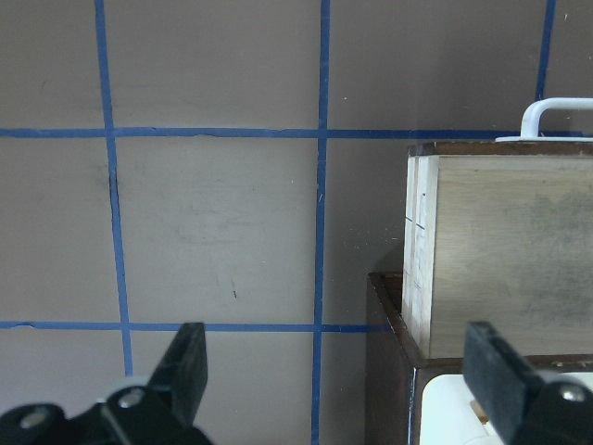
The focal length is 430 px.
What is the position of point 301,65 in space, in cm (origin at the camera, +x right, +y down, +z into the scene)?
(-0.3, -16.9, 46.9)

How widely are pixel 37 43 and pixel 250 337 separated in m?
0.407

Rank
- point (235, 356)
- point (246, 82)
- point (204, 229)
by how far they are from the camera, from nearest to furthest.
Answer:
point (246, 82)
point (204, 229)
point (235, 356)

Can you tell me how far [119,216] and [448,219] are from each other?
362 millimetres

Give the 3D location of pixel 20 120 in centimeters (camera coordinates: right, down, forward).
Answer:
(-31.4, -11.2, 47.9)

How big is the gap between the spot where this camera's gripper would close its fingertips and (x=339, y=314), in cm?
37.9

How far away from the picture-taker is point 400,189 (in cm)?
49.8

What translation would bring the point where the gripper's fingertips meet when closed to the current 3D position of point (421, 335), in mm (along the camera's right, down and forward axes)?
(82, 53, 188)

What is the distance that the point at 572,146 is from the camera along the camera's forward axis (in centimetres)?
31.6

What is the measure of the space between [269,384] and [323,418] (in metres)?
0.086

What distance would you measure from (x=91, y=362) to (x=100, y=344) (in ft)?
0.095

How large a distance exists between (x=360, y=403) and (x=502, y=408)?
1.570ft

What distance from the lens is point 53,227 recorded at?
50.4 centimetres

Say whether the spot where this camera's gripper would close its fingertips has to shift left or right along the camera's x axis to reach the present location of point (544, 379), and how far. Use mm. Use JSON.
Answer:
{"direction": "right", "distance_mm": 48}

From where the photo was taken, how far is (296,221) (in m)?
0.505

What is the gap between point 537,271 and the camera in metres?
0.386

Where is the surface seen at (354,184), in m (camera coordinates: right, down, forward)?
(0.058, -0.042, 0.497)

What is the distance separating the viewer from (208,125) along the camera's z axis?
0.482m

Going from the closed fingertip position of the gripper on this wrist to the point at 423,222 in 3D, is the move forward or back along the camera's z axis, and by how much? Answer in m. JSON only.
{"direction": "forward", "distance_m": 0.177}

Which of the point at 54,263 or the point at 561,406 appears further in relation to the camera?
the point at 54,263

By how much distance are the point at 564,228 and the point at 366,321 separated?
0.241m

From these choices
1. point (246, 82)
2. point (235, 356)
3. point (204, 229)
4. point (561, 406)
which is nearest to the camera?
point (561, 406)

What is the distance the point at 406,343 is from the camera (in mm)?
347

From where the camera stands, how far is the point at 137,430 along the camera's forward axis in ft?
0.276

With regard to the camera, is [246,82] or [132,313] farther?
[132,313]

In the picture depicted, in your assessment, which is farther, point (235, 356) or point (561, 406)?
point (235, 356)

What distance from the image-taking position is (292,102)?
1.565 ft
